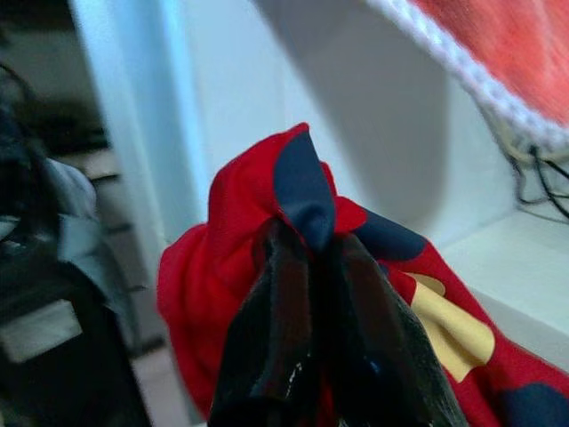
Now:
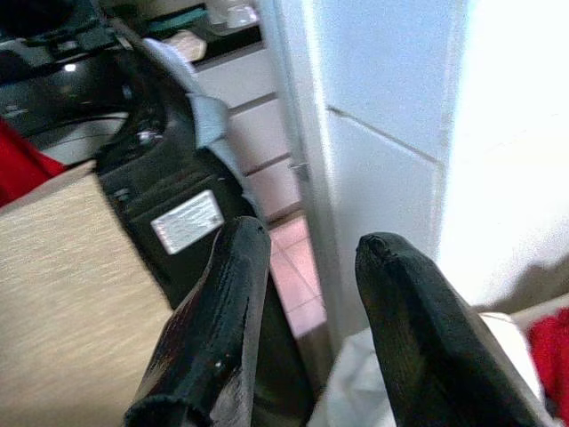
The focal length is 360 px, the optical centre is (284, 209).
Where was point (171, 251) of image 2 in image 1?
[15, 360]
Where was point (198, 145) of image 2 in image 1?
[61, 259]
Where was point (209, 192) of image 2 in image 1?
[66, 302]
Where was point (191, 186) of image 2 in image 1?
[47, 296]
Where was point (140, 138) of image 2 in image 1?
[2, 252]
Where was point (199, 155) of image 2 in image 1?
[60, 267]
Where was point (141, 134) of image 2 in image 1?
[4, 249]
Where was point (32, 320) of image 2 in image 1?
out of view
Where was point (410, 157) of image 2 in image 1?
hidden
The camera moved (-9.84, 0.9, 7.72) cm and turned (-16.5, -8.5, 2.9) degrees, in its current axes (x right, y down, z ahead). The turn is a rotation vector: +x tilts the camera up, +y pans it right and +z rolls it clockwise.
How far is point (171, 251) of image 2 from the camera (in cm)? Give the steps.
In image 1: (15, 360)
Lens distortion: small
With the camera's turn undone = (15, 360) rotated by (16.5, 8.5, -2.9) degrees = (110, 251)
Parallax in x = 110 − 171 = -61 px
Pixels from centre = 110 − 284 = -174 px
Depth = (focal length × move right − pixels from centre × move ahead) ÷ parallax = (360 × (-9.84) − (-174) × 7.72) ÷ (-61) = (-3542.4 − (-1343.28)) ÷ (-61) = -2199.12 ÷ (-61) = 36.1 cm
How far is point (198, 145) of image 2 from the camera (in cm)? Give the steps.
In image 1: (61, 259)
Lens distortion: small
With the camera's turn undone = (61, 259) rotated by (16.5, 8.5, -2.9) degrees = (130, 164)
Parallax in x = 130 − 198 = -68 px
Pixels from centre = 130 − 284 = -154 px
Depth = (focal length × move right − pixels from centre × move ahead) ÷ parallax = (360 × (-9.84) − (-154) × 7.72) ÷ (-68) = (-3542.4 − (-1188.88)) ÷ (-68) = -2353.52 ÷ (-68) = 34.6 cm
